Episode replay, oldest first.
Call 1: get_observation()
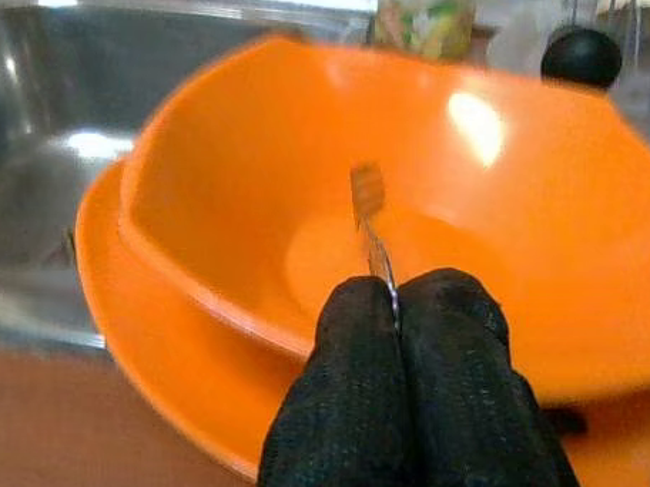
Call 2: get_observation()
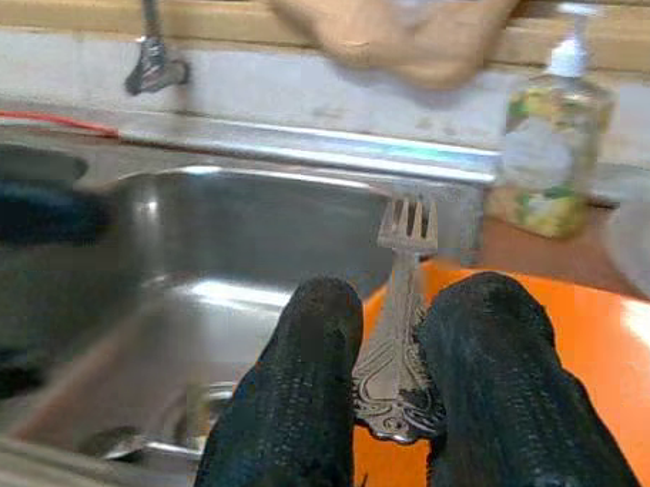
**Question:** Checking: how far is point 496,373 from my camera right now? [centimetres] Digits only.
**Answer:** 6.9

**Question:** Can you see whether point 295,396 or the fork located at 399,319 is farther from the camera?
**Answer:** fork located at 399,319

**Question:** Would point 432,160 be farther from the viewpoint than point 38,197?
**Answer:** yes

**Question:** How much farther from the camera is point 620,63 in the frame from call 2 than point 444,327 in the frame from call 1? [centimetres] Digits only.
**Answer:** 45.7

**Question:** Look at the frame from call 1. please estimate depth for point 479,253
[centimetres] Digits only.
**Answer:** 24.2

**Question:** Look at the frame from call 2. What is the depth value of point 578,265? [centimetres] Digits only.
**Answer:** 44.0

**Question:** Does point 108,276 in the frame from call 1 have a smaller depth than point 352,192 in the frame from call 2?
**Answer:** yes

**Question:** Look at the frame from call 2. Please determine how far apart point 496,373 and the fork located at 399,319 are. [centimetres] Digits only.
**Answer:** 4.9

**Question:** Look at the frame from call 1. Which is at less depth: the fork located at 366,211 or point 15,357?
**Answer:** point 15,357

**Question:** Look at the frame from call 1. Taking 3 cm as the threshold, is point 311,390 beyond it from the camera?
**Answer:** yes

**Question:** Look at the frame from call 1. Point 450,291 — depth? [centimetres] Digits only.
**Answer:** 8.9

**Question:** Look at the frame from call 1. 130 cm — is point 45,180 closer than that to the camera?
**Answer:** yes

